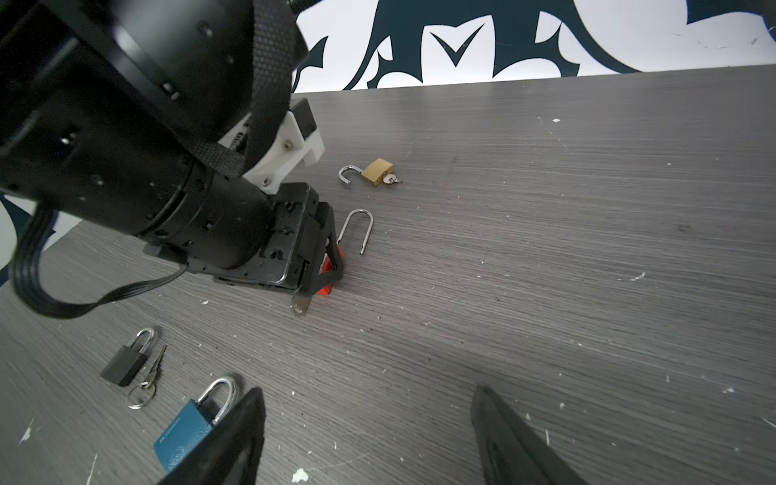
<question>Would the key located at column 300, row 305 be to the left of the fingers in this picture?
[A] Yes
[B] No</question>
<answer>[A]</answer>
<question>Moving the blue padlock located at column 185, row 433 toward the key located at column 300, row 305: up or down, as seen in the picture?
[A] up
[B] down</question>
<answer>[A]</answer>
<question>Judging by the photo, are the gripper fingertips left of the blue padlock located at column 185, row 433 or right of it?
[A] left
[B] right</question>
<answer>[B]</answer>
